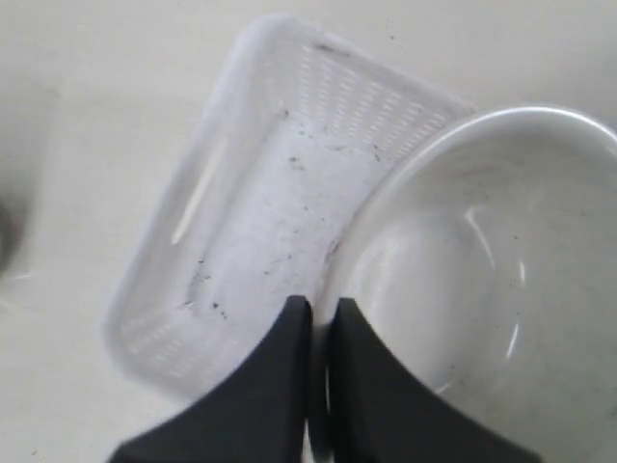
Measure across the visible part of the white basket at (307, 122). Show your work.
Real size ~ 21.7 cm
Edges: (189, 398), (365, 55)
Size in pixels = sqrt((365 - 189)**2 + (398 - 55)**2) = 386 px
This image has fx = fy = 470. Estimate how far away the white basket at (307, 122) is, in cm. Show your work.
Depth = focal length * real size / size in pixels = 470 * 21.7 / 386 = 26.4 cm
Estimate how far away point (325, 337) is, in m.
0.11
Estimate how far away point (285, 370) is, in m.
0.08
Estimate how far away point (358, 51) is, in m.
0.28
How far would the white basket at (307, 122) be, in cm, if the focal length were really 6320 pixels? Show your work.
Depth = focal length * real size / size in pixels = 6320 * 21.7 / 386 = 355.3 cm
